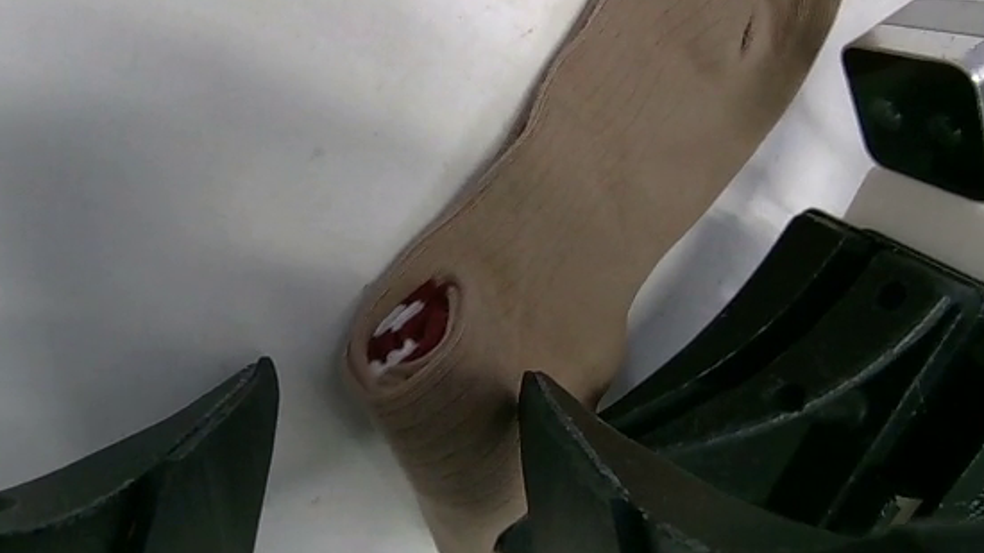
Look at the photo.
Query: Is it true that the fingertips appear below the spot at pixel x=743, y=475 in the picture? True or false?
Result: False
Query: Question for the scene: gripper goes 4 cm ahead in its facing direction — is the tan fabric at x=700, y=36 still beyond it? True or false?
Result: True
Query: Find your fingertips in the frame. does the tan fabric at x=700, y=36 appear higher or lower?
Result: Higher
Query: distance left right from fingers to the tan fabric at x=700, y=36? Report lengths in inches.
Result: Right: 3.3 in
